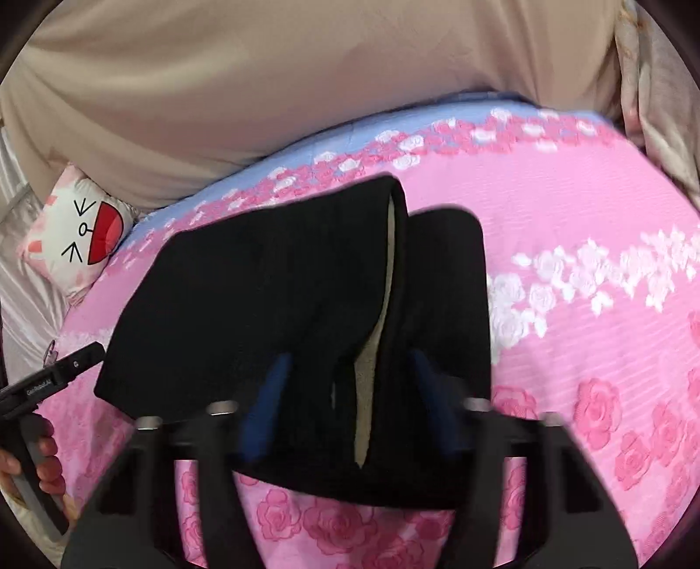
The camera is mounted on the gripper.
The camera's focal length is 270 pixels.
(1) Depth comparison between point column 545, row 383 and point column 490, row 81: which is farther?
Solution: point column 490, row 81
(2) How much extra distance from the camera does point column 153, row 224 have compared with point column 531, row 155? Answer in cm.
Solution: 31.4
(3) Guess how far point column 422, row 163 is from the lens. Answer in cm.
Solution: 28.0
(4) Depth estimate for point column 418, row 181, please. Answer in cm.
Solution: 26.2
